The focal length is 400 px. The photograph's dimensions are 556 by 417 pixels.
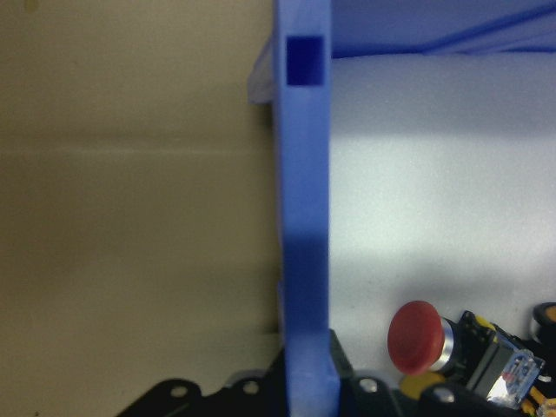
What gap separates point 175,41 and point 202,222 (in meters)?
0.109

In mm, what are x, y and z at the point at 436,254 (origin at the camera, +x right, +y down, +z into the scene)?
(99, 29, 256)

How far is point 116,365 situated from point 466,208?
0.833ft

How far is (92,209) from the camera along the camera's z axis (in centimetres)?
24.7

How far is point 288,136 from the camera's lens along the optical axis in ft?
0.312

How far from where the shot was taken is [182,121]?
0.240 m

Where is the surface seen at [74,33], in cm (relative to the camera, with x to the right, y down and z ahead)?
(-11.5, -9.7, 22.2)

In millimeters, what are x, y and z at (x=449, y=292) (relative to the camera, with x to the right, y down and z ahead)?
(110, 55, 263)

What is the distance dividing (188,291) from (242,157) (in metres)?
0.096

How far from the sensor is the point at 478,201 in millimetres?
252

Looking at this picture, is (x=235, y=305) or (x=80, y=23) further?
(x=235, y=305)

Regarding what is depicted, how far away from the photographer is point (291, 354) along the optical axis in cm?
11.0

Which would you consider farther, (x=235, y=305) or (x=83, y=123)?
(x=235, y=305)

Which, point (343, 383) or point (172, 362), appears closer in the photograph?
point (343, 383)

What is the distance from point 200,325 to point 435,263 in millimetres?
162

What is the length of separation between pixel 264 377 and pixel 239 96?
171 mm

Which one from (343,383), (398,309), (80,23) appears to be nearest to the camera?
(343,383)

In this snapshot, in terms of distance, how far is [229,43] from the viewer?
23.3 centimetres

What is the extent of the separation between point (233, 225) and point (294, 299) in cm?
15.8

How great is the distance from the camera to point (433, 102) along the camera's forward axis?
0.772ft

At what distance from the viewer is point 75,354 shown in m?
0.269

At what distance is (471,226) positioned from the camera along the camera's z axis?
0.255 metres

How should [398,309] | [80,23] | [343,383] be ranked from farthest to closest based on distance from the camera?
1. [398,309]
2. [80,23]
3. [343,383]
